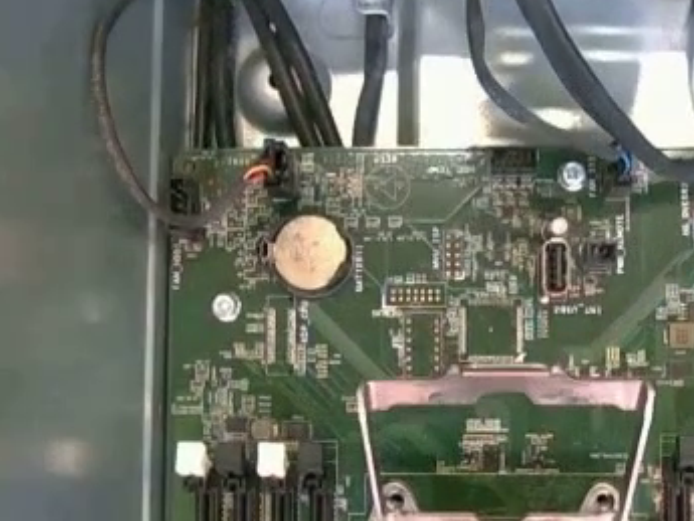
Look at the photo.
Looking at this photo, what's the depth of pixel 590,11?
In camera coordinates, pixel 590,11 has a depth of 23.6 centimetres.

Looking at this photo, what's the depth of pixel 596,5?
In camera coordinates, pixel 596,5 has a depth of 23.6 centimetres.

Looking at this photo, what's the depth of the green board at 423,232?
In camera coordinates, the green board at 423,232 has a depth of 21.9 centimetres.

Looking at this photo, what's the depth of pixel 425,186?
In camera coordinates, pixel 425,186 has a depth of 22.1 centimetres.

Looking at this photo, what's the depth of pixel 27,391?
In camera coordinates, pixel 27,391 has a depth of 16.2 centimetres.

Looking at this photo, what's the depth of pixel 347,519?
In camera coordinates, pixel 347,519 has a depth of 21.0 centimetres.

